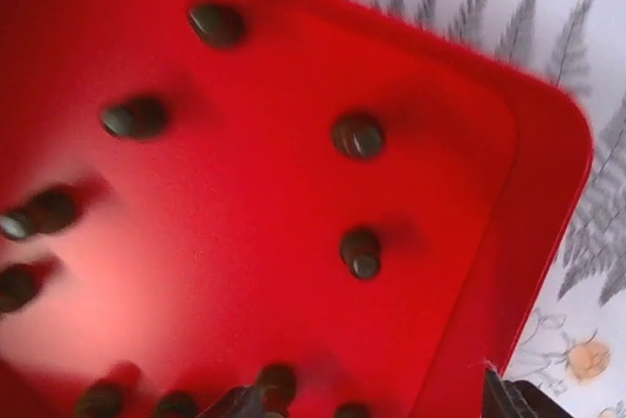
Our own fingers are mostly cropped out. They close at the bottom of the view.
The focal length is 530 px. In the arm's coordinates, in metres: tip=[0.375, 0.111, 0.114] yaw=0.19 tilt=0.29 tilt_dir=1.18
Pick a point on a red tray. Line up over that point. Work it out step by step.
Red tray: pixel (532, 210)
Where the gripper would land: (345, 265)
Offset right in the picture ≈ 0.057 m
Offset up in the picture ≈ 0.024 m
Picture right, in the arm's axes = (cos(yaw), sin(yaw)) = (cos(0.19), sin(0.19)) = (0.982, 0.189)
Picture up, in the arm's axes = (-sin(yaw), cos(yaw)) = (-0.189, 0.982)
Move = offset right * picture right + offset up * picture up = 0.057 * (0.982, 0.189) + 0.024 * (-0.189, 0.982) = (0.051, 0.034) m
Target = tip + move = (0.375, 0.111) + (0.051, 0.034) = (0.426, 0.145) m
Distance to move = sqrt(0.051^2 + 0.034^2) = 0.061 m
Lined up to begin with (within 0.02 m)? 0.061 >= 0.02, so no
